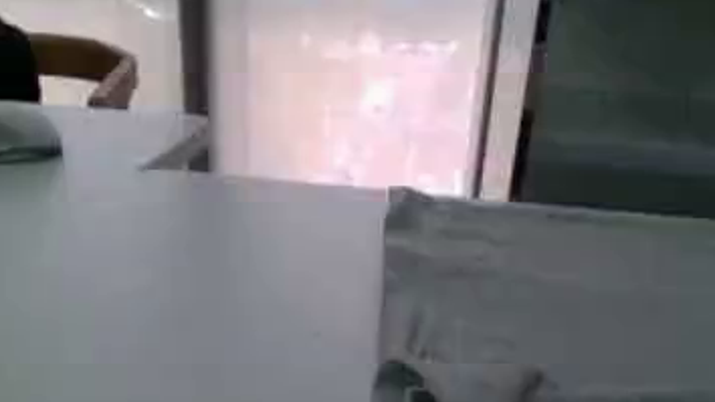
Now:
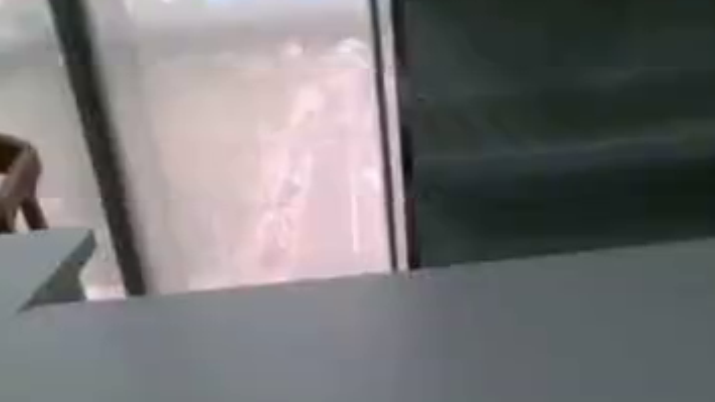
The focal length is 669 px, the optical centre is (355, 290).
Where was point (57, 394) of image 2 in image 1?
[187, 241]
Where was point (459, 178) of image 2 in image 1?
[570, 158]
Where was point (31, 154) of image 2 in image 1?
[131, 65]
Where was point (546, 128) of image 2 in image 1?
[665, 127]
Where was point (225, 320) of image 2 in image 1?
[360, 211]
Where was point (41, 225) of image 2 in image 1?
hidden
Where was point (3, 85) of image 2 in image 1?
out of view
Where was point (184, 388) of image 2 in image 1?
[324, 258]
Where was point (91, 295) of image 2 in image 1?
hidden
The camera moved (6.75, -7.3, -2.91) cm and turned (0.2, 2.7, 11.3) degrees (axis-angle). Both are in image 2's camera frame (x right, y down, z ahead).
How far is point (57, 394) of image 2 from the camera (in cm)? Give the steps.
Match in image 1: (187, 241)
Lens distortion: small
Without the rotation = (187, 241) rotated by (-0.2, -2.7, -11.3) degrees = (147, 280)
Shift in y = 280 − 394 = -114 px
Pixels from centre = 280 − 290 = -10 px
Depth = (focal length × move down − pixels from centre × move ahead) / shift = (669 × (-7.3) − (-10) × (-2.91)) / (-114) = (-4883.7 − 29.1) / (-114) = -4912.8 / (-114) = 43.1 cm
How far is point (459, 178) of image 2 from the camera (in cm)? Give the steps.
Match in image 1: (570, 158)
Lens distortion: small
Without the rotation = (570, 158) rotated by (-0.2, -2.7, -11.3) degrees = (507, 126)
Shift in y = 126 − 178 = -52 px
Pixels from centre = 126 − 290 = -164 px
Depth = (focal length × move down − pixels from centre × move ahead) / shift = (669 × (-7.3) − (-164) × (-2.91)) / (-52) = (-4883.7 − 477.24) / (-52) = -5360.94 / (-52) = 103.1 cm
